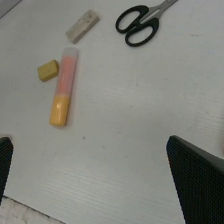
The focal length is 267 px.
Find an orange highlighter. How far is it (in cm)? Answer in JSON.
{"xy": [63, 95], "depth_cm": 37.4}
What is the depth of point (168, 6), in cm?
35.0
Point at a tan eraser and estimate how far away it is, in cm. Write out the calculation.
Position in the image: (47, 70)
Endpoints: (38, 76), (59, 65)
Apparent size = √((59 - 38)² + (76 - 65)²) = 24 px
Actual size ≈ 3.6 cm
Depth = focal length × actual size / apparent size = 267 × 3.6 / 24 = 40.1 cm
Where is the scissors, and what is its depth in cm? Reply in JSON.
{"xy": [147, 15], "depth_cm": 36.1}
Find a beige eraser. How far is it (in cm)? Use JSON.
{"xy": [83, 25], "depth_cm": 39.4}
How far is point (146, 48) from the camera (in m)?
0.353
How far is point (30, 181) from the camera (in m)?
0.383
